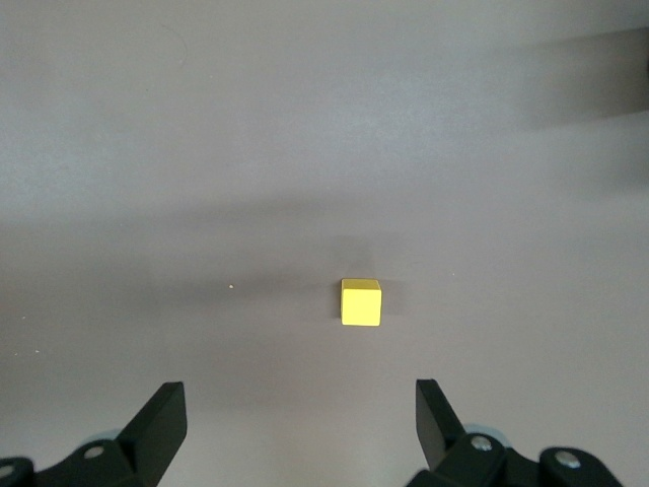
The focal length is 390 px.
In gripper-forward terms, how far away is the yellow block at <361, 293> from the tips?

343 millimetres.

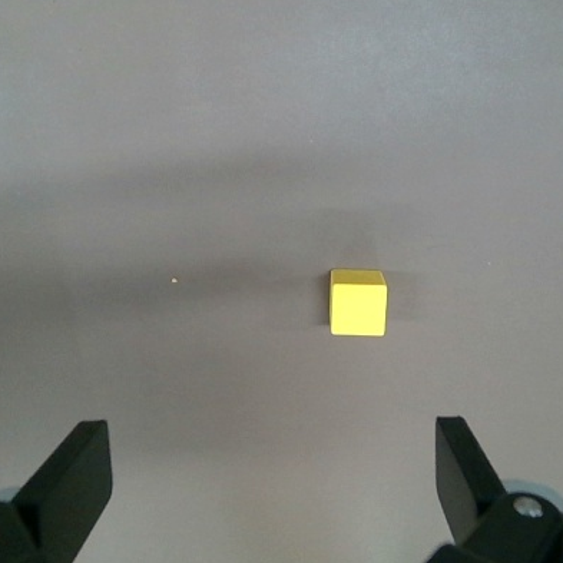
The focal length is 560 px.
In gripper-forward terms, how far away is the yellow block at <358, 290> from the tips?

342 millimetres.

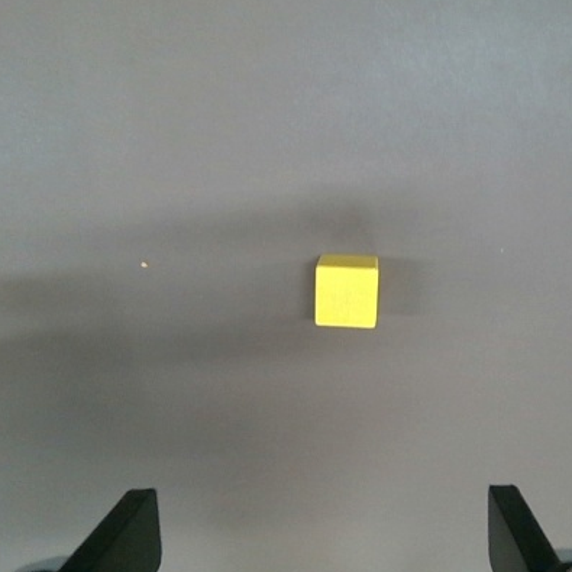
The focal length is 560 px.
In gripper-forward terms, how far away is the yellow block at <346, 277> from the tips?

290 millimetres.

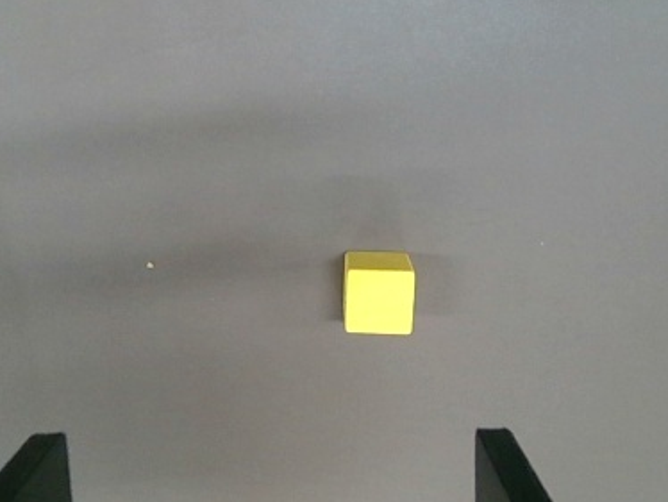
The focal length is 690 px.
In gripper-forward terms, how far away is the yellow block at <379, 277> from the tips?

342 millimetres.

